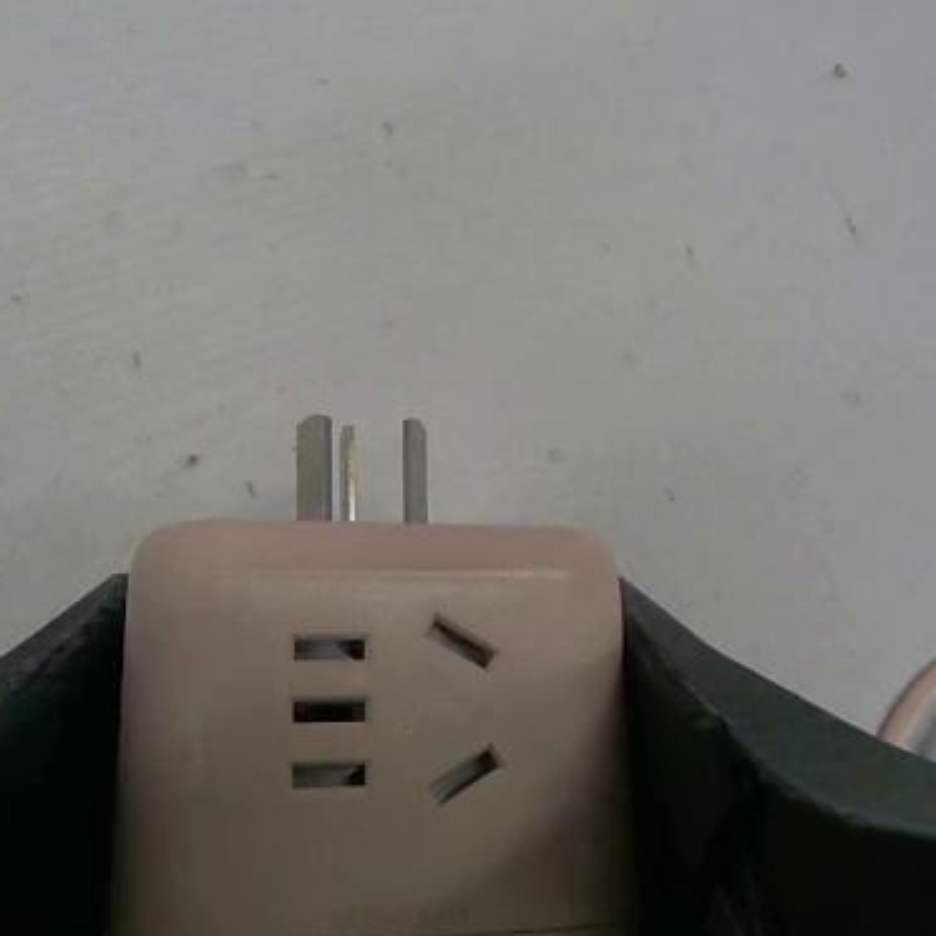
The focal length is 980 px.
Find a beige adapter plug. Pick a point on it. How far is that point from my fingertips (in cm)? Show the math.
Where the fingertips would meet: pixel (374, 590), depth ≈ 14.8 cm
Beige adapter plug: pixel (371, 783), depth ≈ 9.7 cm
Ahead = object depth − fingertip depth = 9.7 − 14.8 = -5.1 cm
Right of the fingertips ≈ 0.2 cm
Down from the fingertips ≈ 1.1 cm
Straight-line distance = √(ahead² + right² + down²) = √((-5.1)² + 0.2² + 1.1²) = 5.2 cm
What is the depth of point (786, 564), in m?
0.189
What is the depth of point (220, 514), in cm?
16.4
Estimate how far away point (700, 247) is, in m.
0.207
